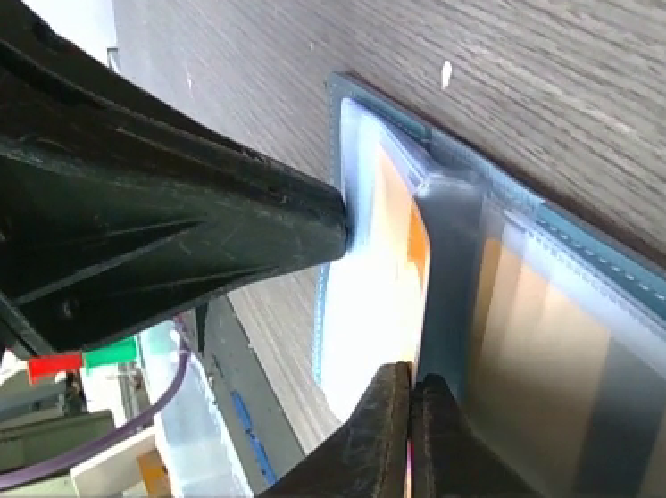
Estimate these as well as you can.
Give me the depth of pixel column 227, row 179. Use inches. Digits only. 6.6
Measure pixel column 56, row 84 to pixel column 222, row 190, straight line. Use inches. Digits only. 1.5
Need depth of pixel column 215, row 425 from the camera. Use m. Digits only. 0.500
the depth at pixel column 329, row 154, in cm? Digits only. 21.5
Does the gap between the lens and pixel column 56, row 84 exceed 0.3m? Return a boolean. false
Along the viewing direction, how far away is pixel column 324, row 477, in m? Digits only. 0.085
